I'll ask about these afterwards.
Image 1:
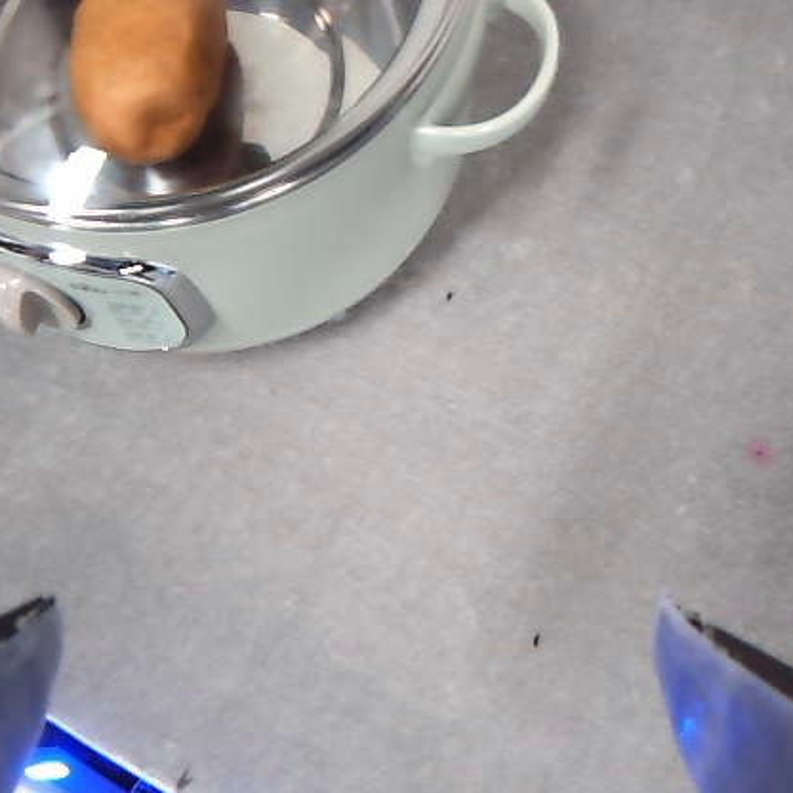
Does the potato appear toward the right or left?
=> Left.
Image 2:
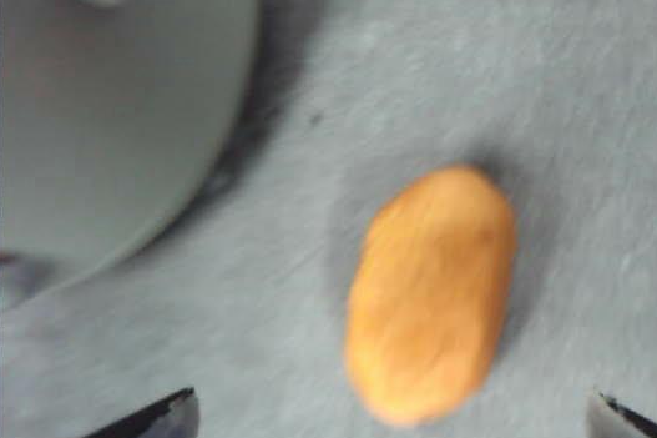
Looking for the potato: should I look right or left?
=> Right.
